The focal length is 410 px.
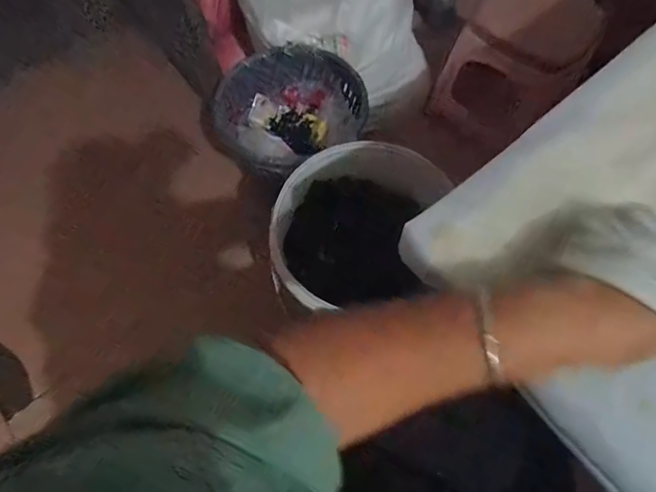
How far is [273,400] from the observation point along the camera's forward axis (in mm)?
217

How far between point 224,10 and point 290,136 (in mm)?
337

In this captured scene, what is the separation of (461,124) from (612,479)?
832mm

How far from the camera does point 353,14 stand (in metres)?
0.759

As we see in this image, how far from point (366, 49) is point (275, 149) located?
27.0 cm

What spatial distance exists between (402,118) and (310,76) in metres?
0.288

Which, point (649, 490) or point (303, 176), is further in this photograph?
point (303, 176)

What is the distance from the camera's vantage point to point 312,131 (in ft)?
2.795

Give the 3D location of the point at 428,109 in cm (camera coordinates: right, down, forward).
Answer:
(24.8, -33.8, 100.5)

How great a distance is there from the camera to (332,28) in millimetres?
775

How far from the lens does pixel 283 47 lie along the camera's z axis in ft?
2.628

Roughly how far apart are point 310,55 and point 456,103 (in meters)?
0.366

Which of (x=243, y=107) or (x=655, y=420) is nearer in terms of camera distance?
(x=655, y=420)

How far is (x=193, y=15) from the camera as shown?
34.05 inches

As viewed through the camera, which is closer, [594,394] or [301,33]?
[594,394]

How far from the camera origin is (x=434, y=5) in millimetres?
1197

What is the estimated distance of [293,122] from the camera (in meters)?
0.861

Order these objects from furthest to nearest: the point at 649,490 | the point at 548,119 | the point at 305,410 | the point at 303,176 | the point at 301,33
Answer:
the point at 301,33 > the point at 303,176 > the point at 548,119 > the point at 649,490 > the point at 305,410

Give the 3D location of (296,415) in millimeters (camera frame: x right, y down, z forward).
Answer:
(-17, 90, 222)

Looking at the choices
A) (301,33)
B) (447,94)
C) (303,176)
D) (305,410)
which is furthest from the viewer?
(447,94)

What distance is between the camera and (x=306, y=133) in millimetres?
859

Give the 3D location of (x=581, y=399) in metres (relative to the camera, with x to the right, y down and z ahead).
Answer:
(0.164, 0.099, 0.266)

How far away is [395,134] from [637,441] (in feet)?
2.824
